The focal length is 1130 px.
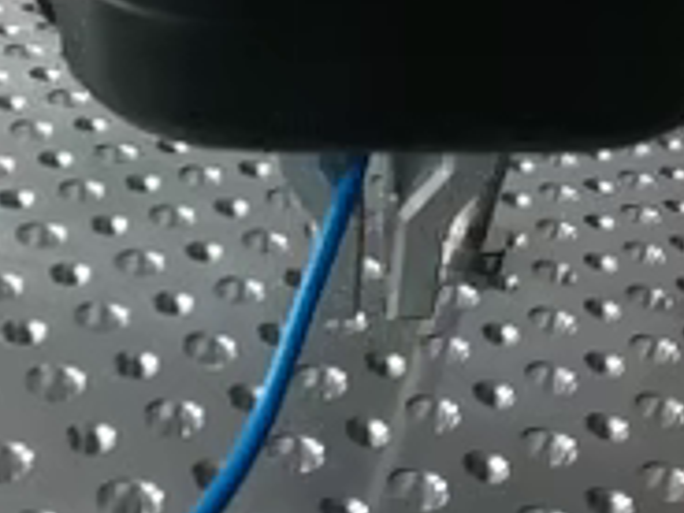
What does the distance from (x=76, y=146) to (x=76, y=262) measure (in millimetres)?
47

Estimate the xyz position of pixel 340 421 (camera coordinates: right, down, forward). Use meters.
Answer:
(0.000, 0.027, 0.185)

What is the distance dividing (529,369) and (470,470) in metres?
0.032

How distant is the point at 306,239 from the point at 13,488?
9.2 centimetres

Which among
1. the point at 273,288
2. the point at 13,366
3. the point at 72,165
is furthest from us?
the point at 72,165

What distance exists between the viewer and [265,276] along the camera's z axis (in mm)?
218

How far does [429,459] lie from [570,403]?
35 mm

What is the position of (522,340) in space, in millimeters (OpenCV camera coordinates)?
(34, 16, 218)

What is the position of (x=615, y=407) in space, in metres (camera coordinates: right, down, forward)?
(0.049, 0.027, 0.206)

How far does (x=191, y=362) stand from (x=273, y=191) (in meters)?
0.068

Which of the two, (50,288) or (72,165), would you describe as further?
(72,165)

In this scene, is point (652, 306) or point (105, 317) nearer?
point (105, 317)

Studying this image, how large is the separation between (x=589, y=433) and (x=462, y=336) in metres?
0.031

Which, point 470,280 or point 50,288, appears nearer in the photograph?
point 50,288

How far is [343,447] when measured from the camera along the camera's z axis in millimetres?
180

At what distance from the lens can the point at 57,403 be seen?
0.574 ft

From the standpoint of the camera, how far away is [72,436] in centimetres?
17.1

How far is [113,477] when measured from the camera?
16.4 centimetres

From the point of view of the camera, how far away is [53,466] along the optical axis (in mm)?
163

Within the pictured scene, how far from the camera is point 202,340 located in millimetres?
198

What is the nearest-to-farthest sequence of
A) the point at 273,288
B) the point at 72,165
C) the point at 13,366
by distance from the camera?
1. the point at 13,366
2. the point at 273,288
3. the point at 72,165

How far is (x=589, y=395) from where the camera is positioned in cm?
20.7

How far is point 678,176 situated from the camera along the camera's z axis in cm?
30.3
